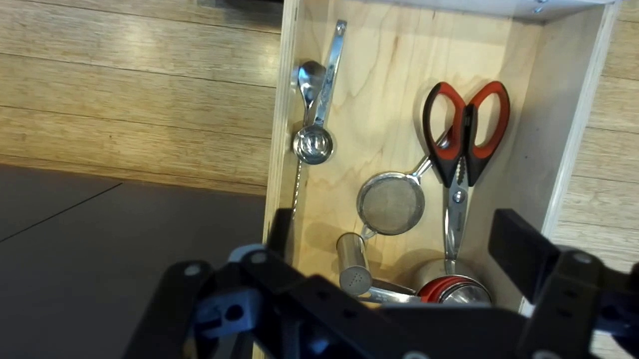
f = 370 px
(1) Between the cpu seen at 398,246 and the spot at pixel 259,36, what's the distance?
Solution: No cpu visible
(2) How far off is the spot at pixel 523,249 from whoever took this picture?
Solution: 13.3 cm
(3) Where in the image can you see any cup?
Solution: 428,270
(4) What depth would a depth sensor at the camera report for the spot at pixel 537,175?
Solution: 35.1 cm
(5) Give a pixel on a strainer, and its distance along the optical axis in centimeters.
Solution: 391,204, 41.4 cm
